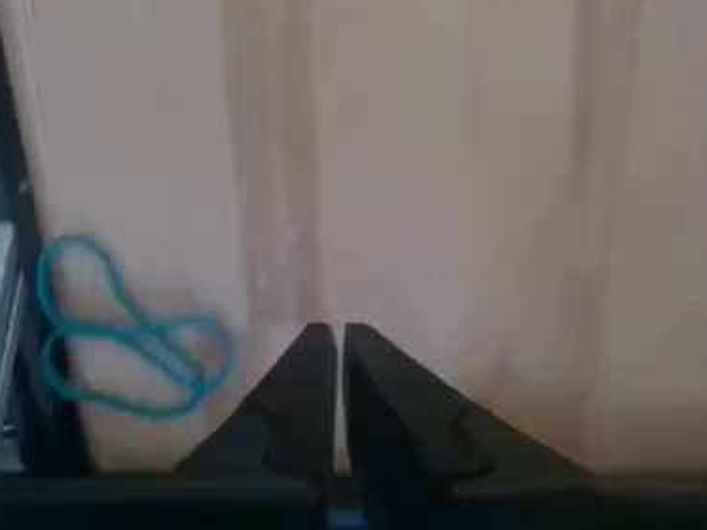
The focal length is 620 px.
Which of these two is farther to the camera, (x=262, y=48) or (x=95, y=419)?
(x=95, y=419)

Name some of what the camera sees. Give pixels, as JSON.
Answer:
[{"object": "blue rubber band", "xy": [116, 351]}]

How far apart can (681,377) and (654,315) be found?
0.028 meters

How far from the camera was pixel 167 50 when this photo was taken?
175 millimetres

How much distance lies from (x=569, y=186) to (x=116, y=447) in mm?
190

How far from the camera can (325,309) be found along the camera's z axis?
213 millimetres

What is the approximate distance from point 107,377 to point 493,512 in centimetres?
20.0

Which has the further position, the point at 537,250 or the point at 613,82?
the point at 537,250

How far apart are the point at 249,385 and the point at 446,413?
0.162 m

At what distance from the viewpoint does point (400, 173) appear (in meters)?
0.195

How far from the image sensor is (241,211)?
197mm

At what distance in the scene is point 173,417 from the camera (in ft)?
0.753

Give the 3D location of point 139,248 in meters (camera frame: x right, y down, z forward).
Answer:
(-0.073, -0.005, 0.201)

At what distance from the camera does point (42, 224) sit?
0.197m

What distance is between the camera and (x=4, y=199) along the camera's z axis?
0.189 meters

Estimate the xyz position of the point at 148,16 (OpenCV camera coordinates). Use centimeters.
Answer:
(-6.0, -7.3, 17.1)

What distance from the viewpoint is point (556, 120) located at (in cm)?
19.1

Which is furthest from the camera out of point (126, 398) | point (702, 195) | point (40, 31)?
point (126, 398)
